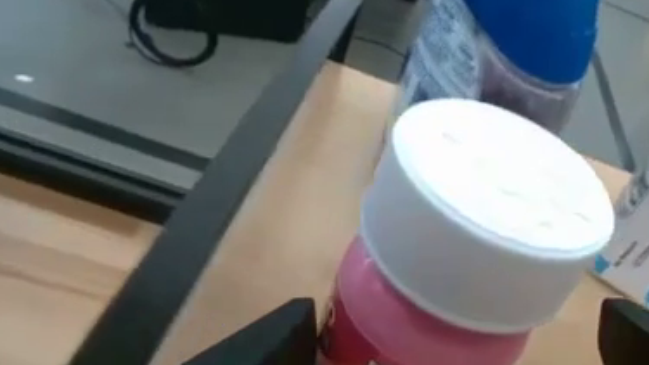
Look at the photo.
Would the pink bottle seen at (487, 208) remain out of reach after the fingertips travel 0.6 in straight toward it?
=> yep
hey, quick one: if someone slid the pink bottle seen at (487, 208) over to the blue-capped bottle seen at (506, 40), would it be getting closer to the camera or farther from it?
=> farther
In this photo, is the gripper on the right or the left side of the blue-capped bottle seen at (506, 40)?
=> left
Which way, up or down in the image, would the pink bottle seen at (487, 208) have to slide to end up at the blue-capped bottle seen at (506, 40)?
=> up
